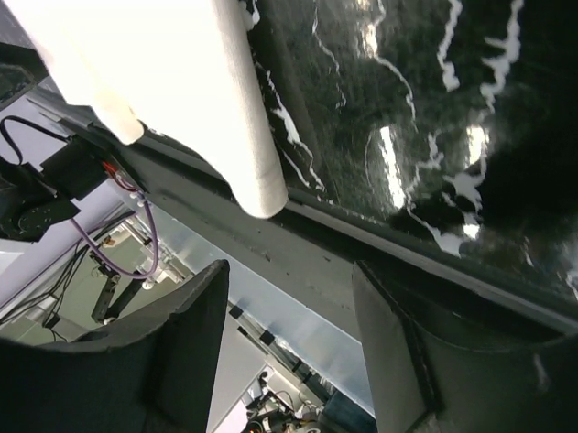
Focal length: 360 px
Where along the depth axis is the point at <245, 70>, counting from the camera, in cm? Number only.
11.2
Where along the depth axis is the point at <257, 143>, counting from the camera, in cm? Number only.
13.3
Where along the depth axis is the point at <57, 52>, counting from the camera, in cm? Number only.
23.1
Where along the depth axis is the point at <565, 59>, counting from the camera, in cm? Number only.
6.0
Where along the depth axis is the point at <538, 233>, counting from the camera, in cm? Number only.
9.0
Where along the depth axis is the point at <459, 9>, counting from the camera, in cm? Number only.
6.5
